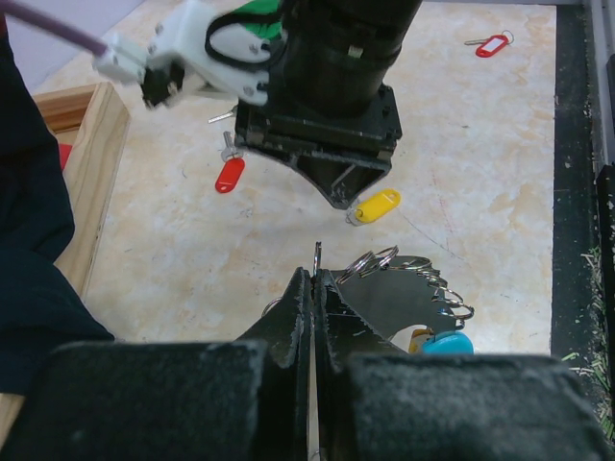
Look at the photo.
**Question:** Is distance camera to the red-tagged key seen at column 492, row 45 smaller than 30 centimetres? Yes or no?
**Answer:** no

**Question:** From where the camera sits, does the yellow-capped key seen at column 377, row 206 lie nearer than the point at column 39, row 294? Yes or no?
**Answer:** no

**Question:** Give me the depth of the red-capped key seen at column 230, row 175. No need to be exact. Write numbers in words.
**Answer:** forty centimetres

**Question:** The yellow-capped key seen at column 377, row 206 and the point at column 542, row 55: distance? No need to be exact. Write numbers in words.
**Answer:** thirty-one centimetres

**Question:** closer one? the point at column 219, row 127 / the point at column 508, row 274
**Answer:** the point at column 508, row 274

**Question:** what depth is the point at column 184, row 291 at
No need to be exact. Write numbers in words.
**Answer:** thirty-two centimetres

